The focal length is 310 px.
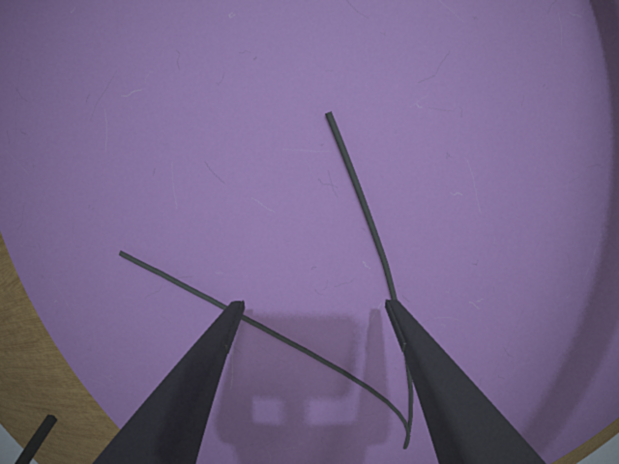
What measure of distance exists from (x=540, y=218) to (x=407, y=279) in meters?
0.09

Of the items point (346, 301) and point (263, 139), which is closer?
point (263, 139)

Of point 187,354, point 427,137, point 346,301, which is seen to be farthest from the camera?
point 346,301

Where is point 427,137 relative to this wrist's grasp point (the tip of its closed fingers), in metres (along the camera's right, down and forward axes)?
(0.053, -0.076, 0.003)

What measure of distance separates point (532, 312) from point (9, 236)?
0.37 m

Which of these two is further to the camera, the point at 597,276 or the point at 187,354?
the point at 597,276

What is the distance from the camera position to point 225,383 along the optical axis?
17.7cm

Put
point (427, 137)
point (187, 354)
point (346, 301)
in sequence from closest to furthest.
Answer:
1. point (187, 354)
2. point (427, 137)
3. point (346, 301)

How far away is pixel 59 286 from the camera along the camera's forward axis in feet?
0.52

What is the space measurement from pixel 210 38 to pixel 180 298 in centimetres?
13.5

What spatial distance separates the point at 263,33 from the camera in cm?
11.7

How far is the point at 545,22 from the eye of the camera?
0.11 m

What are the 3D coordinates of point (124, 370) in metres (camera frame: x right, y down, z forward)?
(-0.134, 0.099, 0.177)

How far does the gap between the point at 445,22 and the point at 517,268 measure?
14.3cm

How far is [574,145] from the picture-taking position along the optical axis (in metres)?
0.13

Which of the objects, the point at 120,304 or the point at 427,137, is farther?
the point at 120,304

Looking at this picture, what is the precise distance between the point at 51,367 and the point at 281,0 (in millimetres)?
2347

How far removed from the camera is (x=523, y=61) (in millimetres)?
117

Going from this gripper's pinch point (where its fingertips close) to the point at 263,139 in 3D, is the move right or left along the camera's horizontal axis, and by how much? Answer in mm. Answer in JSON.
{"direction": "left", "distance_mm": 23}

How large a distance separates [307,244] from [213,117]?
75mm

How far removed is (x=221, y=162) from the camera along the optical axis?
13.6 cm

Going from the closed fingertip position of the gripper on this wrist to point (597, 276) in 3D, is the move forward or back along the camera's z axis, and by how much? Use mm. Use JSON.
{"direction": "forward", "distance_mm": 30}

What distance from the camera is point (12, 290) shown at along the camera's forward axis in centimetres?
120.7

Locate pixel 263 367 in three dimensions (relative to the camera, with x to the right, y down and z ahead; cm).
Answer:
(-2.8, 8.2, 17.3)

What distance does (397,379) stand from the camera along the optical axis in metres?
0.18

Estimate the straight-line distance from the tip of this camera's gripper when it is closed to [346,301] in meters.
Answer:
0.03

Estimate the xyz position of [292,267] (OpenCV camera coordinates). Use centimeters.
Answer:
(-0.8, 1.8, 15.2)
